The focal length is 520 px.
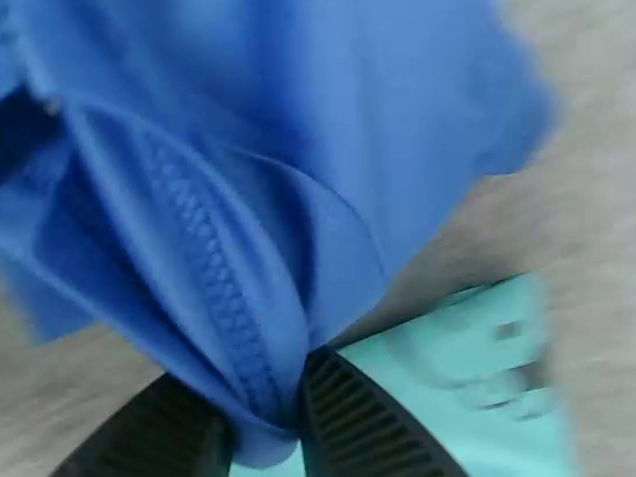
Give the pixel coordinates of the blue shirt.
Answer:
(218, 138)

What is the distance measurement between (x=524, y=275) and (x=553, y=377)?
0.079m

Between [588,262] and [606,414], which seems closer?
[588,262]

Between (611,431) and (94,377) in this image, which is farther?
(611,431)

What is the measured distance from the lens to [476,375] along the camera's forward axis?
0.784ft

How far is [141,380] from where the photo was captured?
0.744 ft

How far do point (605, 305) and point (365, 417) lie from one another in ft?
0.740

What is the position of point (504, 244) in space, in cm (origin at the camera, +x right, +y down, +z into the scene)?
(8.6, 0.3, 24.5)

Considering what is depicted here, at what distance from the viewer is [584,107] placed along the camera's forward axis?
0.230m

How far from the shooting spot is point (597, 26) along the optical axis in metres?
0.219

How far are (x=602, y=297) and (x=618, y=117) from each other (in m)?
0.092

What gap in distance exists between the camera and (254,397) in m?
0.115

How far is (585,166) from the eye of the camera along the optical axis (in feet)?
0.790

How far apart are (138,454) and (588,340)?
0.854 ft

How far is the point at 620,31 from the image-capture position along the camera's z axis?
0.222m

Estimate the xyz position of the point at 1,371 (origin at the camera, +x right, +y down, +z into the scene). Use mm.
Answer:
(-129, 54, 212)

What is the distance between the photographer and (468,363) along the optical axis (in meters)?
0.235
